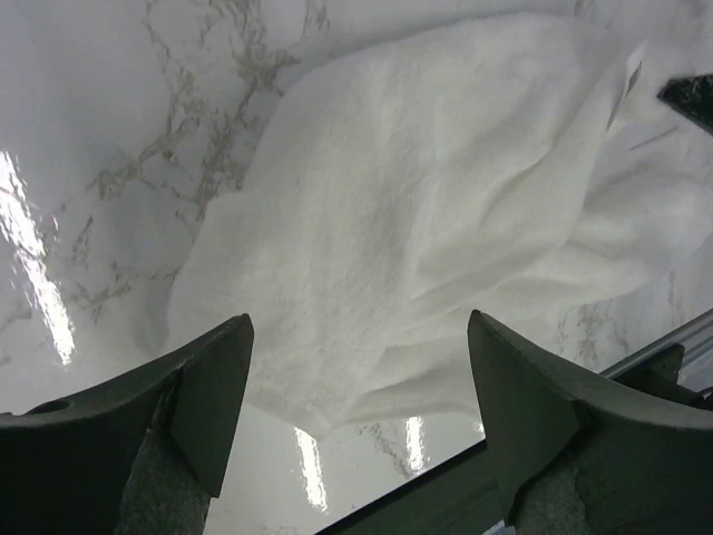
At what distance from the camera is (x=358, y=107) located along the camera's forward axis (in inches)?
8.14

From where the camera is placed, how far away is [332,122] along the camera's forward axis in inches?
7.90

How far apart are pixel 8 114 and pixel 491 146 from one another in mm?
244

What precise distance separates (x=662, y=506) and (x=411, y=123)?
0.20 metres

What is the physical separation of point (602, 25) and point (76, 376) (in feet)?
1.41

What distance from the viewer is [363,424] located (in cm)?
33.3

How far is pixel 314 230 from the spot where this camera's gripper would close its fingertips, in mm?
67

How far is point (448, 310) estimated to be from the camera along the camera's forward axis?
11.59 inches

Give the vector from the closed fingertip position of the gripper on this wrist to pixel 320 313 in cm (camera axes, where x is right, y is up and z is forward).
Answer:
(-1.9, -0.3, 6.0)

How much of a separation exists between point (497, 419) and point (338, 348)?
0.11 meters

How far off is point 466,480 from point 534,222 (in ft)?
0.87

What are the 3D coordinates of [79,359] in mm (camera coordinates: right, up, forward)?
(-143, -46, 218)

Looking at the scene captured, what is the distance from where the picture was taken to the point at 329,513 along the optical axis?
343mm

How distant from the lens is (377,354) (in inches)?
8.91

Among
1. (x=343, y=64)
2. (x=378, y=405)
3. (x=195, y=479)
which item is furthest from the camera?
(x=378, y=405)

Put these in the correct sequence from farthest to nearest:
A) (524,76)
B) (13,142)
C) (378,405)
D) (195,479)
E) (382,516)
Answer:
1. (382,516)
2. (378,405)
3. (524,76)
4. (13,142)
5. (195,479)

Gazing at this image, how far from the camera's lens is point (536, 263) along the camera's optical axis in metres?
0.32

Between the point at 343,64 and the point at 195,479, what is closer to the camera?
the point at 195,479

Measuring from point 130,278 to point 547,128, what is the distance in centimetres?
26.2

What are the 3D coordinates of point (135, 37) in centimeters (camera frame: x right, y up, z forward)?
(-10.1, 10.3, 19.2)

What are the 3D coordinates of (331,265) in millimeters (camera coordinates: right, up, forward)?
(-15, 2, 210)

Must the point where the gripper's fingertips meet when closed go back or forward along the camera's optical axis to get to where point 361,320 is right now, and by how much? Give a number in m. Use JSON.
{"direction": "forward", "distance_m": 0.069}

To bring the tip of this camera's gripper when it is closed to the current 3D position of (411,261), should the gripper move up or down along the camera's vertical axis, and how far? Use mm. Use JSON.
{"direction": "up", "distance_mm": 23}

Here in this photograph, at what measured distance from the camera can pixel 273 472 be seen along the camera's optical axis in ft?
0.99

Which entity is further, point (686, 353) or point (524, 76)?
point (686, 353)

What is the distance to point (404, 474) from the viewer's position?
0.38 metres

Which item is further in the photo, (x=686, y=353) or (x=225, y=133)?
(x=686, y=353)
